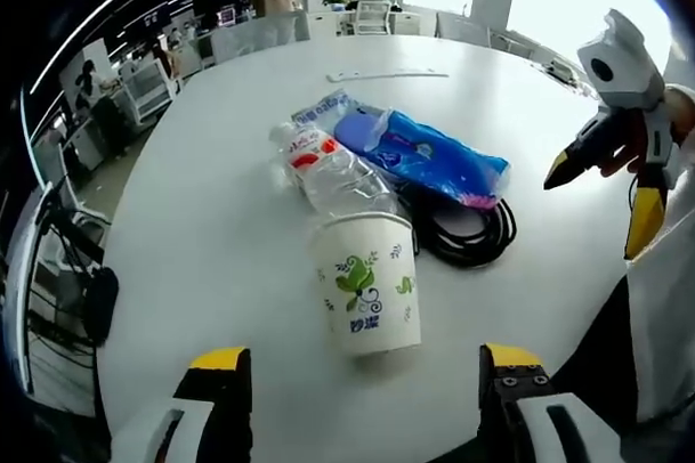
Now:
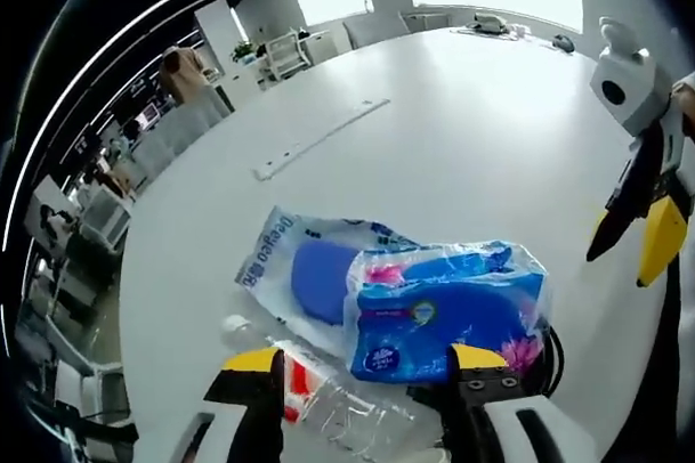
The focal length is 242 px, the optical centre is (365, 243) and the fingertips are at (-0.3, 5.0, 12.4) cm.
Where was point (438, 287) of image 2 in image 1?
[438, 140]
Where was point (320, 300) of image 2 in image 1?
[352, 139]
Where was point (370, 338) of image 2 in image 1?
[384, 147]
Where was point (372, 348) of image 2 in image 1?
[384, 151]
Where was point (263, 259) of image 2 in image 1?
[319, 112]
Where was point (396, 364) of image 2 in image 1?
[396, 163]
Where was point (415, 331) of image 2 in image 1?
[416, 156]
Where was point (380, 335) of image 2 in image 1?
[391, 149]
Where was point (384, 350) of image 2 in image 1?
[391, 154]
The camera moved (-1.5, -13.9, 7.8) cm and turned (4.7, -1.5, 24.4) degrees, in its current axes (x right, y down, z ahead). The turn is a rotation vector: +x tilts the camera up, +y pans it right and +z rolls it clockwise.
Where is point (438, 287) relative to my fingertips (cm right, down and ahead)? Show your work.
Same point in image 1: (438, 140)
Lens distortion: too large to triangulate
Depth ~ 14.8 cm
Right of the camera ~ 4.7 cm
Down from the camera ~ 2.8 cm
From the fingertips = (right, down, depth) - fingertips = (4.7, 2.8, 14.8) - (-0.3, 5.0, 12.4) = (5.0, -2.2, 2.4) cm
Between the fingers? no
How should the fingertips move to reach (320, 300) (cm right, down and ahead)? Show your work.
Same point in image 1: (352, 139)
Lens distortion: too large to triangulate
Depth ~ 20.9 cm
Right of the camera ~ -4.0 cm
Down from the camera ~ 5.1 cm
From the fingertips = (right, down, depth) - fingertips = (-4.0, 5.1, 20.9) - (-0.3, 5.0, 12.4) = (-3.7, 0.1, 8.5) cm
Between the fingers? no
